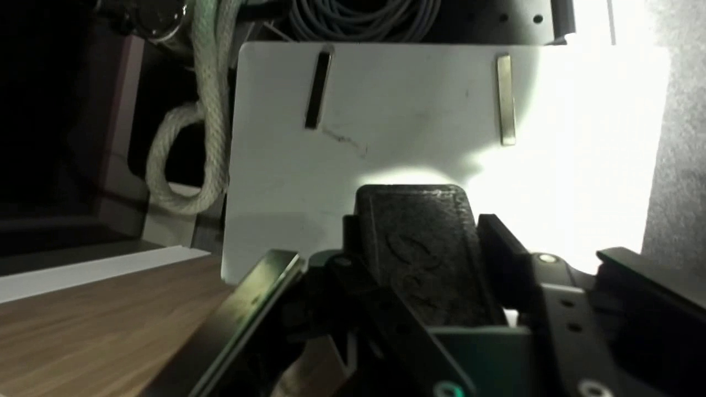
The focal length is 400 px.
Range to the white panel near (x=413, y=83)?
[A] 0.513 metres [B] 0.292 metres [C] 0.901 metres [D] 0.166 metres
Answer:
B
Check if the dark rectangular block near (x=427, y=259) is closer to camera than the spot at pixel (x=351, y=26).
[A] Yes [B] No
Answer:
A
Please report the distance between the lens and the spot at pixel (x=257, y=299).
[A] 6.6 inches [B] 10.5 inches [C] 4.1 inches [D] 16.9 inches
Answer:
C
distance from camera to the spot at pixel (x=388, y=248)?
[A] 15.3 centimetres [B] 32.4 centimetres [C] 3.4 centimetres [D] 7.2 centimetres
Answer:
A
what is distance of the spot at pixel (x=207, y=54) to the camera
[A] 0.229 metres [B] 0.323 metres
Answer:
B
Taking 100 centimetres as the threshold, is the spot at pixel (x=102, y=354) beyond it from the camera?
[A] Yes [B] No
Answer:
B
